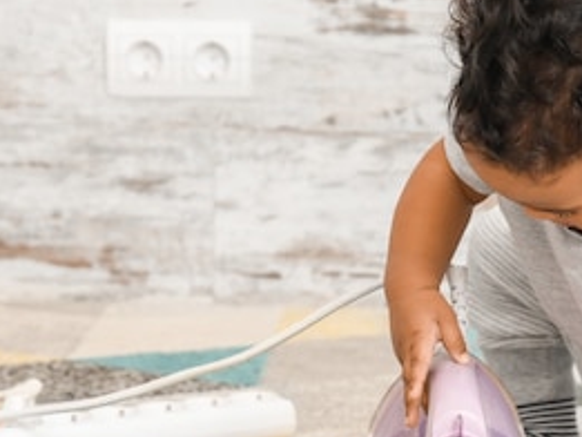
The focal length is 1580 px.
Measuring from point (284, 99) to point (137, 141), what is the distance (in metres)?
0.16

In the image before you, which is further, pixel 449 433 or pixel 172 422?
pixel 172 422

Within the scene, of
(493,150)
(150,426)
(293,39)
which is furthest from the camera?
(293,39)

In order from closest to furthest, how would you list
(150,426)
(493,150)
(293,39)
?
1. (493,150)
2. (150,426)
3. (293,39)

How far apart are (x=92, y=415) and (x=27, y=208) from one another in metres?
0.57

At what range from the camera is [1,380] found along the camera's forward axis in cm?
139

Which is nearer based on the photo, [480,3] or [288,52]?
[480,3]

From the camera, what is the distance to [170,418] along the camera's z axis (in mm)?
1162

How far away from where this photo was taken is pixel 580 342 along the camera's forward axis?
3.41ft

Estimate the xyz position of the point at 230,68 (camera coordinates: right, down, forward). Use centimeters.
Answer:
(-6, -16, 165)

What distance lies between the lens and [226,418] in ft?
3.87

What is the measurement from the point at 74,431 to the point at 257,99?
60 cm

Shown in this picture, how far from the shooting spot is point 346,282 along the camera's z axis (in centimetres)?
169

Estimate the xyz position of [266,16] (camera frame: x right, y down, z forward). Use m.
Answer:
(-0.02, -0.21, 1.65)

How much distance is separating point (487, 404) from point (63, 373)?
22.5 inches

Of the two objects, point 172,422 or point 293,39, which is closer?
point 172,422

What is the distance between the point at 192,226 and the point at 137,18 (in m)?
0.22

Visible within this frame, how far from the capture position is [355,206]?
65.9 inches

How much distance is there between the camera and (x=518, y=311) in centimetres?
112

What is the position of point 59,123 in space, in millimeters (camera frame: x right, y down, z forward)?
(-240, -98, 1670)

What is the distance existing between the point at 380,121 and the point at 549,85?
34.0 inches

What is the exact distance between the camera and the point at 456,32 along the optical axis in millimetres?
879

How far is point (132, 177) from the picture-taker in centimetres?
168
